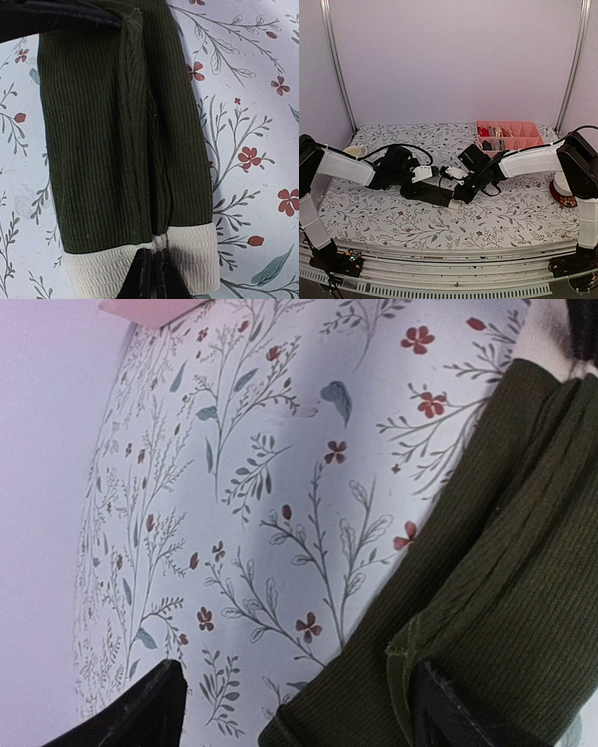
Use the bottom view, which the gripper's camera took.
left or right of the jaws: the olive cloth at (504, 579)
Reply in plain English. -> The olive cloth at (504, 579) is positioned to the gripper's right.
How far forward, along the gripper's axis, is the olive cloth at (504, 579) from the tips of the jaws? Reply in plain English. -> Ignoring sideways offset, the olive cloth at (504, 579) is ahead of the fingertips along the gripper's pointing direction by 0.5 centimetres.
